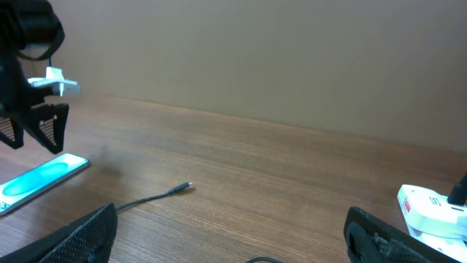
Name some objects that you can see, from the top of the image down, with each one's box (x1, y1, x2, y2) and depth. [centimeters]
smartphone with blue screen: [0, 153, 90, 216]; 36.5 cm
white power strip: [398, 185, 467, 263]; 27.2 cm

